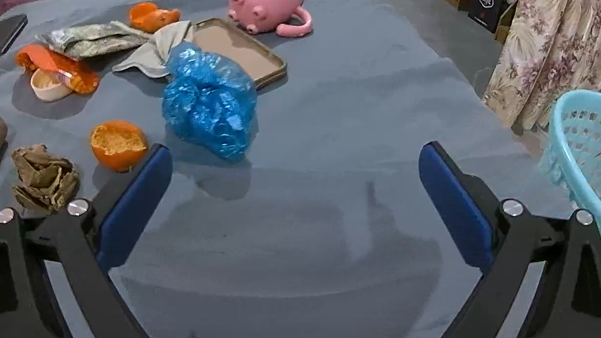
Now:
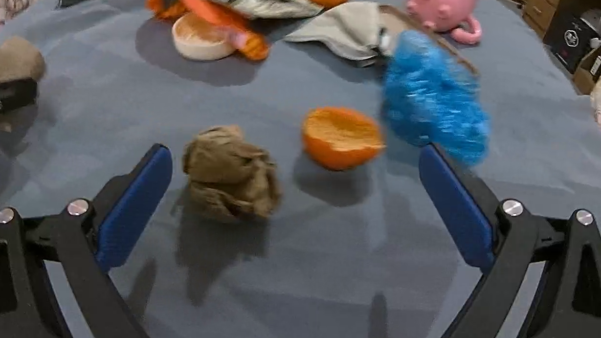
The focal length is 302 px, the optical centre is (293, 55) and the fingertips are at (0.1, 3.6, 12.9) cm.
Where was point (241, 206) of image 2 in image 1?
[42, 199]
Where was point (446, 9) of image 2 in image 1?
[258, 9]
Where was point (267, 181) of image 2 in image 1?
[60, 181]
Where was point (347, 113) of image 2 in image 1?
[122, 124]
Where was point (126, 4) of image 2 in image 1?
[10, 63]
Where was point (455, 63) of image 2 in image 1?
[225, 63]
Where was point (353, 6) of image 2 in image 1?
[166, 29]
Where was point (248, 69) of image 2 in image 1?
[81, 102]
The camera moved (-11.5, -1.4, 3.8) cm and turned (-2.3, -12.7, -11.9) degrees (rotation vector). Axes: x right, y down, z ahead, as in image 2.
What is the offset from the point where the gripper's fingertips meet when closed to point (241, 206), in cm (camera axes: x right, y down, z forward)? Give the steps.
Match in image 1: (42, 199)
Lens distortion: too large to triangulate
Depth by eye: about 11.6 cm
Right of the camera: about -2.2 cm
Down from the camera: about 6.4 cm
Offset = (right, down, depth) - fingertips = (-2.2, 6.4, 11.6) - (0.1, 3.6, 12.9) = (-2.3, 2.8, -1.3) cm
If I closed now, would that point be between the fingertips? no
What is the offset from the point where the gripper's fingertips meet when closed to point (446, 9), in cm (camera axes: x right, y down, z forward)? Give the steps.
Match in image 1: (258, 9)
Lens distortion: too large to triangulate
Depth by eye: about 28.7 cm
Right of the camera: about 16.1 cm
Down from the camera: about -4.9 cm
Offset = (right, down, depth) - fingertips = (16.1, -4.9, 28.7) - (0.1, 3.6, 12.9) = (16.0, -8.5, 15.8) cm
If I closed now, would that point be between the fingertips? no
